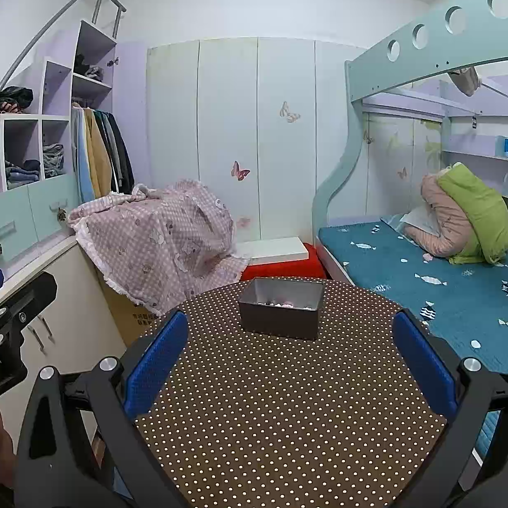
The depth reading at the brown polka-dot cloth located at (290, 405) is 29.8cm.
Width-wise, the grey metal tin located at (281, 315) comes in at 14.1cm.
